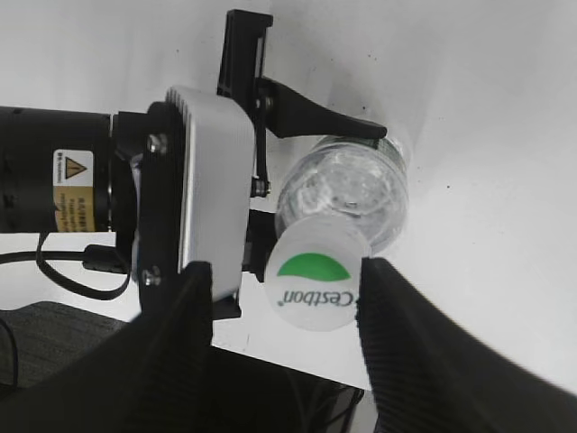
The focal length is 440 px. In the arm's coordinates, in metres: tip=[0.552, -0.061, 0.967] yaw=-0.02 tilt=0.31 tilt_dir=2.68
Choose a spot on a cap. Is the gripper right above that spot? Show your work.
Cap: pixel (313, 282)
Where the gripper would land: (296, 274)
Error right in the image ≈ 0.005 m
Error up in the image ≈ -0.002 m
Image right, in the arm's axes = (cos(yaw), sin(yaw)) = (cos(-0.02), sin(-0.02)) = (1.000, -0.020)
Image up, in the arm's axes = (-sin(yaw), cos(yaw)) = (0.020, 1.000)
Move = error right × image right + error up × image up = 0.005 × (1.000, -0.020) + (-0.002) × (0.020, 1.000) = (0.005, -0.002) m
Target = tip + move = (0.552, -0.061) + (0.005, -0.002) = (0.557, -0.063) m
Distance to move = √(0.005² + (-0.002)²) = 0.005 m
Lined up (within 0.02 m)? 0.005 < 0.02, so yes
